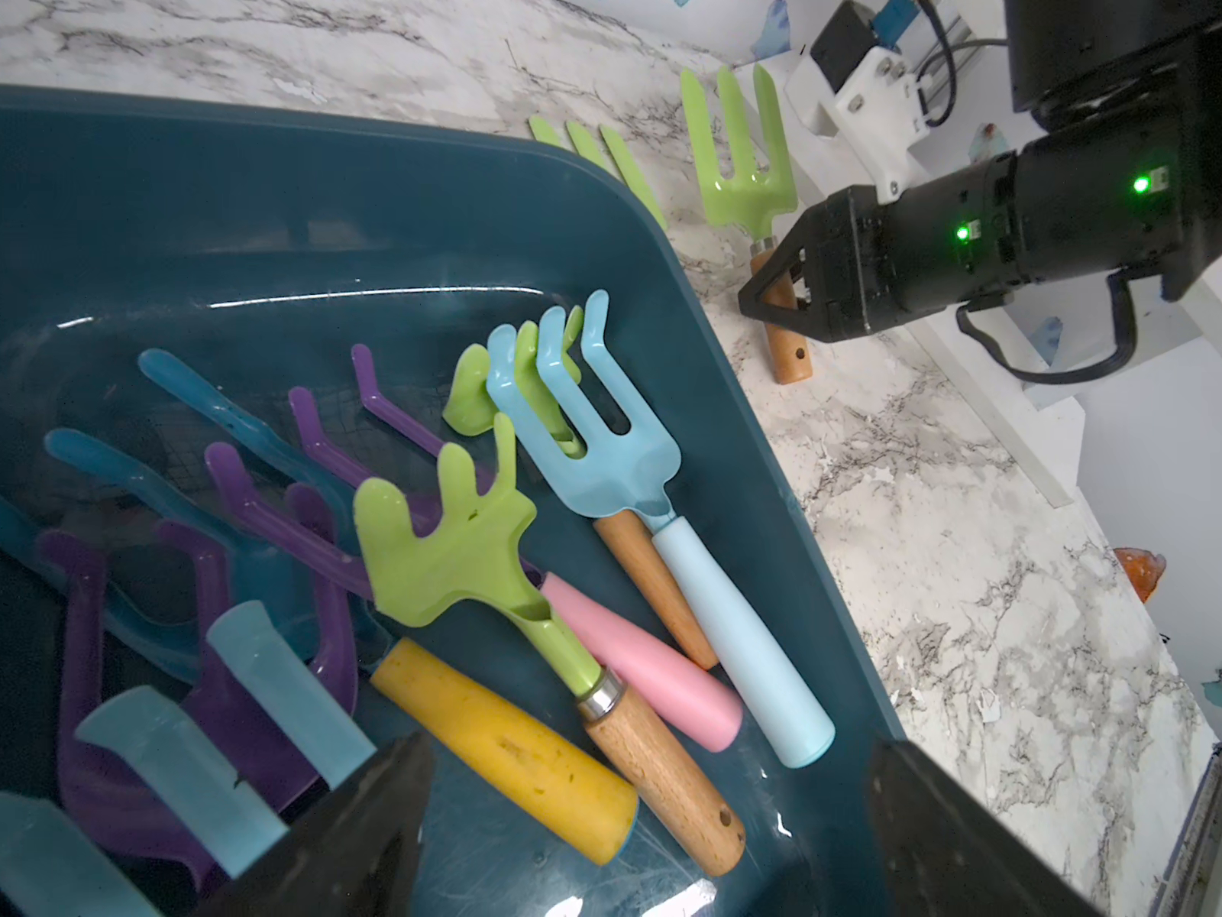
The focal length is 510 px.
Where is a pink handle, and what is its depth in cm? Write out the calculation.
Pixel: (697, 704)
Opposite edges: (543, 595), (737, 732)
Size in pixels = √((737 - 543)² + (732 - 595)²) = 237 px
Physical size ≈ 9.7 cm
Distance from the camera = focal length · physical size / size in pixels = 510 · 9.7 / 237 = 20.9 cm
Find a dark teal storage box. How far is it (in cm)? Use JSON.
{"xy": [117, 212], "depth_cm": 15.8}
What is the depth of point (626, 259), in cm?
24.0
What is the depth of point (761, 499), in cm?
21.8
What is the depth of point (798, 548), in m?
0.21
